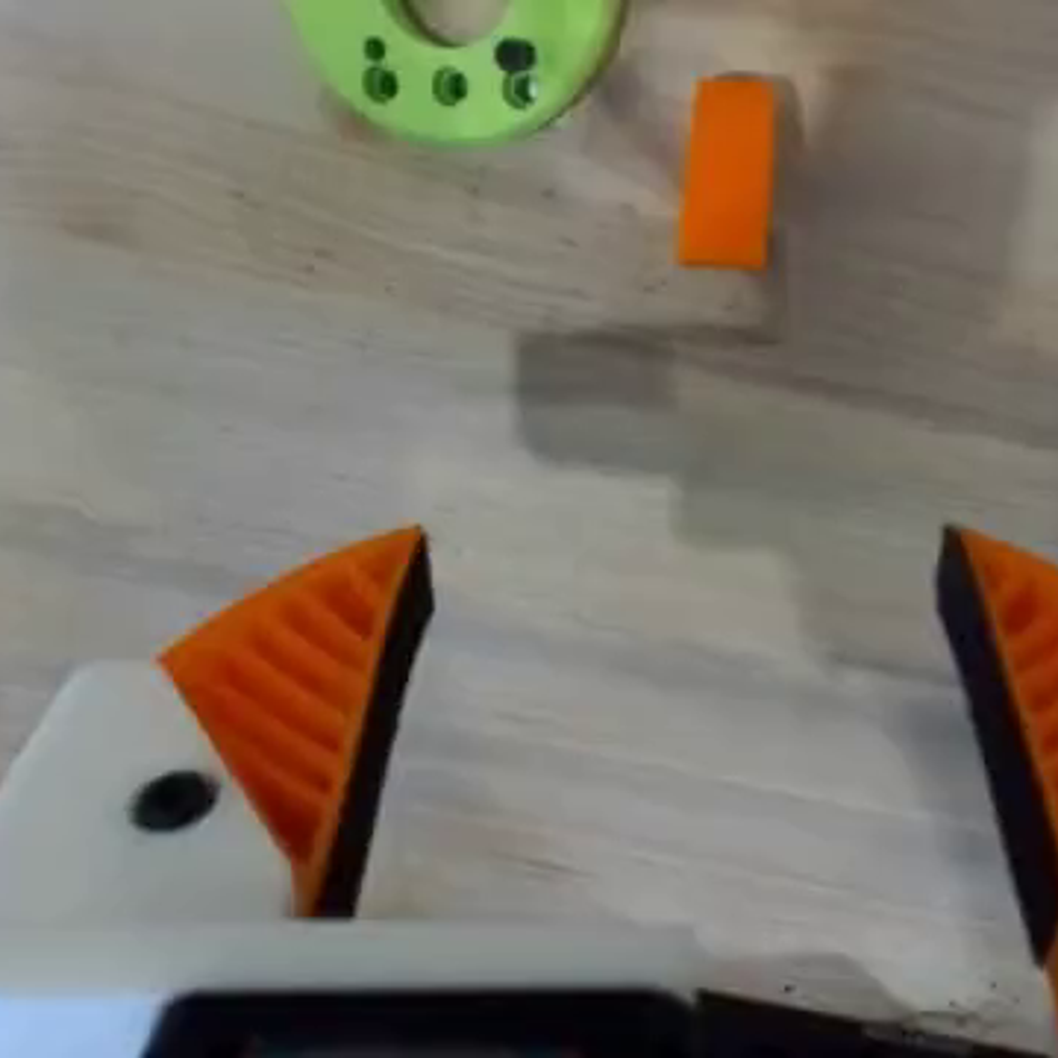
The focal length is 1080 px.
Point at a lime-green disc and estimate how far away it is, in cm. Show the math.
Position in the image: (474, 92)
Edges: (321, 73), (598, 73)
Apparent size = 598 - 321 = 277 px
Actual size ≈ 7.4 cm
Distance = focal length * actual size / apparent size = 1080 * 7.4 / 277 = 28.9 cm
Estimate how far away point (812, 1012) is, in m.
0.429
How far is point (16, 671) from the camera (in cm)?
38.7
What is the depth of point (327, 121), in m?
0.312
